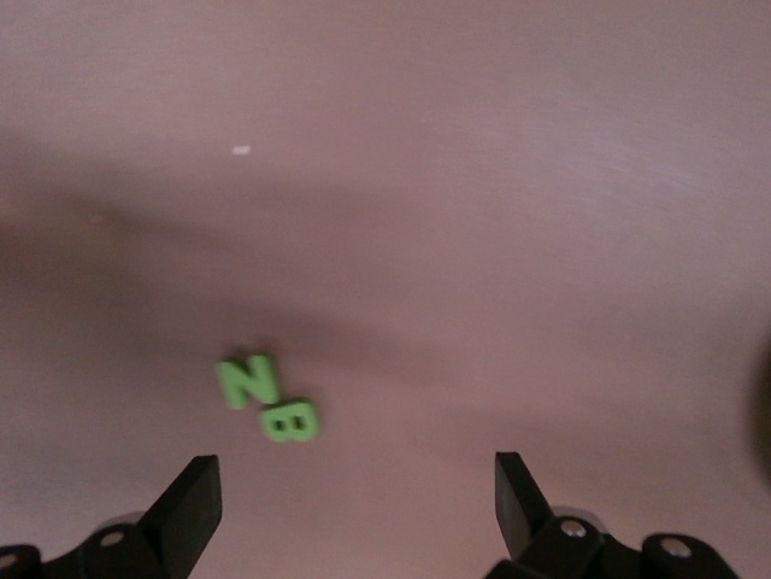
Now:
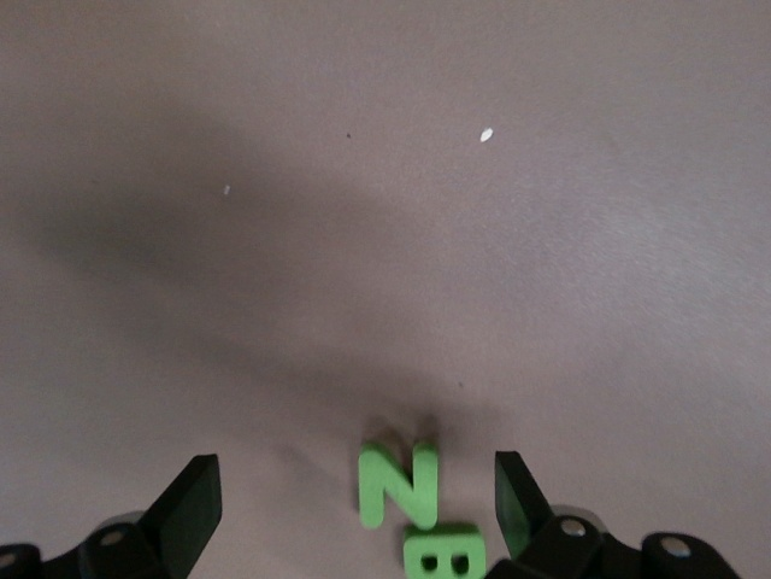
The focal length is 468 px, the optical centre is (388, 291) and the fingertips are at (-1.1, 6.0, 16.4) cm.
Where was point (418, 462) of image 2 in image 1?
[256, 362]
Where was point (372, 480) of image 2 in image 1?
[232, 382]
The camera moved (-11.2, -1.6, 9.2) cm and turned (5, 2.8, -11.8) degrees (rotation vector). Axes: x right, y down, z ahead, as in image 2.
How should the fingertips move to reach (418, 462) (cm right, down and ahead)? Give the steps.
Match in image 1: (256, 362)
Lens distortion: small
Without the rotation = (256, 362) rotated by (-5, -2.8, 11.8) degrees = (212, 374)
Parallax in x = 212 - 418 = -206 px
Pixels from centre = 212 - 388 = -176 px
Depth = (focal length * move right - pixels from centre * move ahead) / parallax = (468 * (-11.2) - (-176) * 9.2) / (-206) = (-5241.6 - (-1619.2)) / (-206) = -3622.4 / (-206) = 17.6 cm
Right of the camera = (x - centre x) * depth / focal length = (418 - 388) * 17.6 / 468 = 1.1 cm
Down from the camera = (y - centre y) * depth / focal length = (462 - 291) * 17.6 / 468 = 6.4 cm
Offset = (right, down, depth) - fingertips = (1.1, 6.4, 17.6) - (-1.1, 6.0, 16.4) = (2.2, 0.4, 1.2) cm
Between the fingers? maybe
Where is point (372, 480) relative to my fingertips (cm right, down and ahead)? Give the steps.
Match in image 1: (232, 382)
Lens distortion: small
Without the rotation = (232, 382) rotated by (-5, -2.8, 11.8) degrees = (183, 389)
Parallax in x = 183 - 372 = -189 px
Pixels from centre = 183 - 388 = -205 px
Depth = (focal length * move right - pixels from centre * move ahead) / parallax = (468 * (-11.2) - (-205) * 9.2) / (-189) = (-5241.6 - (-1886)) / (-189) = -3355.6 / (-189) = 17.8 cm
Right of the camera = (x - centre x) * depth / focal length = (372 - 388) * 17.8 / 468 = -0.6 cm
Down from the camera = (y - centre y) * depth / focal length = (480 - 291) * 17.8 / 468 = 7.2 cm
Offset = (right, down, depth) - fingertips = (-0.6, 7.2, 17.8) - (-1.1, 6.0, 16.4) = (0.5, 1.2, 1.4) cm
Between the fingers? maybe
